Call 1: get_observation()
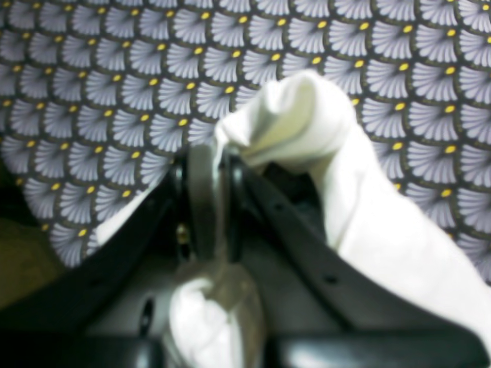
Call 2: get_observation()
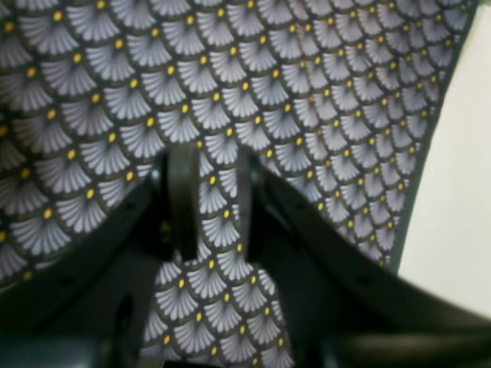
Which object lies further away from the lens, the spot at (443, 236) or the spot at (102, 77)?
The spot at (443, 236)
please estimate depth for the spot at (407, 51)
Approximately 30.0 cm
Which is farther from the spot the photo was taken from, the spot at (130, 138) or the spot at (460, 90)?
The spot at (460, 90)
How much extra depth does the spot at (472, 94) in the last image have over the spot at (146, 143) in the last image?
Approximately 16.4 cm
